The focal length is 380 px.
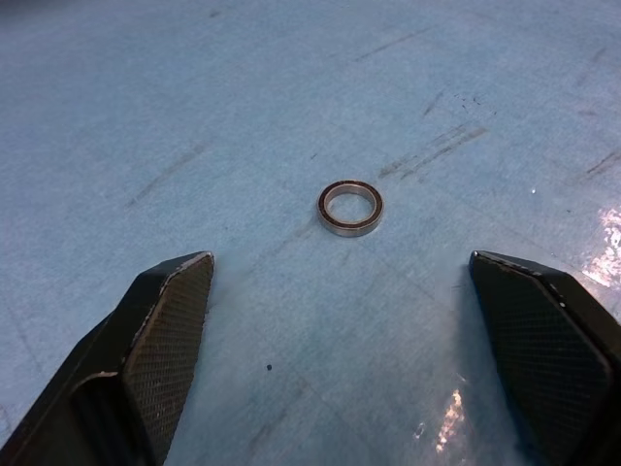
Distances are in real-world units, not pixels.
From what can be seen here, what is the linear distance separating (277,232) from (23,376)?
0.08m

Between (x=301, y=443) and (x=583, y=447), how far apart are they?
0.175 ft

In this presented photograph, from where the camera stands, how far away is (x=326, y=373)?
0.09 meters

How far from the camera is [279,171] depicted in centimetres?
13.5

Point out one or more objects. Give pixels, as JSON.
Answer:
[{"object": "small thin metal ring", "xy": [349, 206]}]

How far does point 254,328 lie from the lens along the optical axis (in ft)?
0.33

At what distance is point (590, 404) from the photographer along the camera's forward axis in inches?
2.39

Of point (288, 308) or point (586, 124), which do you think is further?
point (586, 124)

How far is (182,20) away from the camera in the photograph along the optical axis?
0.702 feet

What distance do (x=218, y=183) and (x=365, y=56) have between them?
0.318 ft

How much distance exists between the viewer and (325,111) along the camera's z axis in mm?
154

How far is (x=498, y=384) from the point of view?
0.290ft

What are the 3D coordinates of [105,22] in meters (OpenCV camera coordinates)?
(-0.122, -0.126, 0.221)

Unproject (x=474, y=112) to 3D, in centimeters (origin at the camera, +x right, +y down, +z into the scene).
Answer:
(6.3, -4.9, 14.7)

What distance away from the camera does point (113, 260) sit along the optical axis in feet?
0.39

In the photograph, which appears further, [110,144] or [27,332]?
[110,144]

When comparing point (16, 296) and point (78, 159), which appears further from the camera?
point (78, 159)

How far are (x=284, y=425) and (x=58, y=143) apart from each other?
0.478ft
